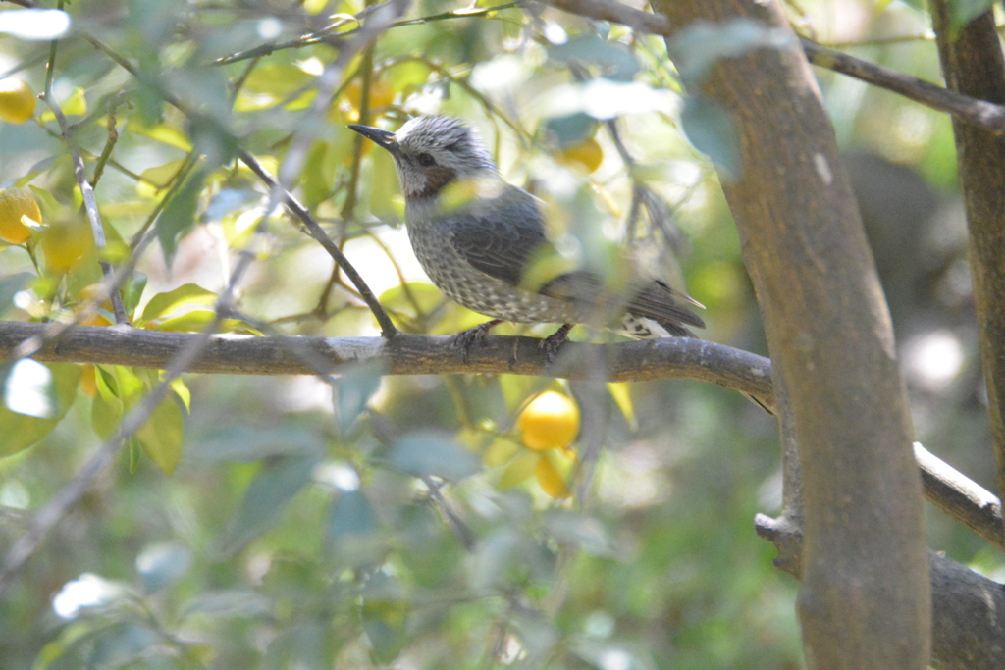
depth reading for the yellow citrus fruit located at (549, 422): 57.0 centimetres
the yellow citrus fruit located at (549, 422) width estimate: 2.9 centimetres
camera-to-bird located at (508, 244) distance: 68.6 centimetres
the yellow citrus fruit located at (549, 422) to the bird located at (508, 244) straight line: 14.9 centimetres
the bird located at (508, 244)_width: 9.1 centimetres
